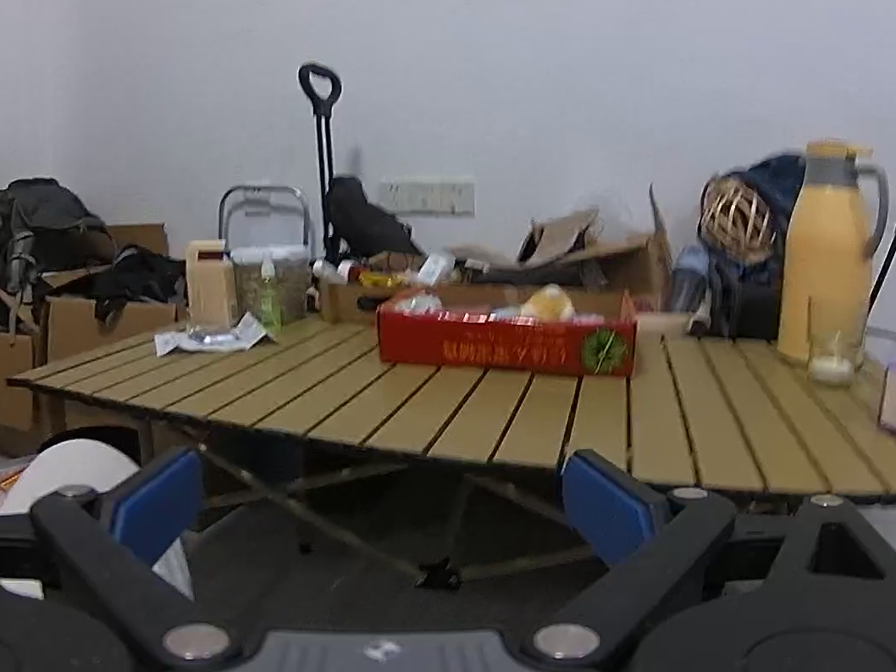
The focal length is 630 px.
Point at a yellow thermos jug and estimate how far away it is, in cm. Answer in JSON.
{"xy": [827, 257], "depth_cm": 68.7}
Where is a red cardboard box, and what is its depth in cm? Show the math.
Location: (456, 337)
Opposite edges: (376, 321), (635, 336)
Apparent size = √((635 − 376)² + (336 − 321)²) = 259 px
Actual size ≈ 32.2 cm
Distance from the camera = focal length × actual size ÷ apparent size = 630 × 32.2 ÷ 259 = 78.3 cm
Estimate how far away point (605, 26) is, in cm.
137.3
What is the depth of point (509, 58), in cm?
147.1
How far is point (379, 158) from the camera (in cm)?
163.7
